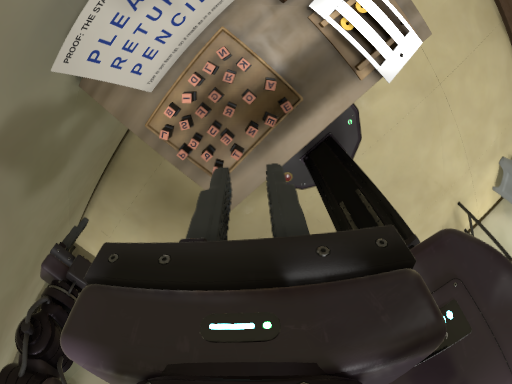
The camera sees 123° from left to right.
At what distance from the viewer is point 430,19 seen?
0.847 metres

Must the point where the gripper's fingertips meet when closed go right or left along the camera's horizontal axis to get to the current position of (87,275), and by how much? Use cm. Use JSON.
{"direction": "left", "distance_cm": 5.2}

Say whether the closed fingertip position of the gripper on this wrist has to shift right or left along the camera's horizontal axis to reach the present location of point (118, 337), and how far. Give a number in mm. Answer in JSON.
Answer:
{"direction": "left", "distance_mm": 30}

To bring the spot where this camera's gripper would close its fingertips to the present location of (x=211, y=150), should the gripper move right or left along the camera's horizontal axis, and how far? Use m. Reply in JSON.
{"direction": "left", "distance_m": 0.077}

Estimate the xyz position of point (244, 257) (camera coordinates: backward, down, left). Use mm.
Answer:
(-71, 20, 4)

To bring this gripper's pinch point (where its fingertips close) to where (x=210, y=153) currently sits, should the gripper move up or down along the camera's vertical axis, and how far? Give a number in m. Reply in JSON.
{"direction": "up", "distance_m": 0.059}

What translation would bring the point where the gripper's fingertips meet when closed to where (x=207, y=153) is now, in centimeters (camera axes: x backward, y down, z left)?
(-24.9, -5.9, 8.1)

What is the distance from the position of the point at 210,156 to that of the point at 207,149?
0.014 metres

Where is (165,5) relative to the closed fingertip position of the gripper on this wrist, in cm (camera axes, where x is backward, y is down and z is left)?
(-7.4, -24.3, 11.8)

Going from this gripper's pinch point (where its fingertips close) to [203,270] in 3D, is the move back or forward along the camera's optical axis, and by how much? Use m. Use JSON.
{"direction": "back", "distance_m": 0.096}

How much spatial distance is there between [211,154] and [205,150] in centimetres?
1.3

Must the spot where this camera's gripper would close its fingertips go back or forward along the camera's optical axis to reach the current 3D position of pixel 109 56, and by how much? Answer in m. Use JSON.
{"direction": "forward", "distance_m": 0.086}

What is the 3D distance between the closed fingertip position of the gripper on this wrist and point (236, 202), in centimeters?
35.2

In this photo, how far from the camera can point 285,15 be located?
323 millimetres

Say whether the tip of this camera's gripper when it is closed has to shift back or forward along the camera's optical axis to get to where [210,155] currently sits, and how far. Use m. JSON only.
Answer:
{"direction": "forward", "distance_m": 0.252}

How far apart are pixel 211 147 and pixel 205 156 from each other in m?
0.024

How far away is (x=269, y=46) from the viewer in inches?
13.87

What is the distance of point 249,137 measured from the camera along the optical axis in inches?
17.05

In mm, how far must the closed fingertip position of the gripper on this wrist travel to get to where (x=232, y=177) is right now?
321

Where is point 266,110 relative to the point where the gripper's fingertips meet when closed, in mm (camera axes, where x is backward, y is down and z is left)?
(-244, -135, -24)
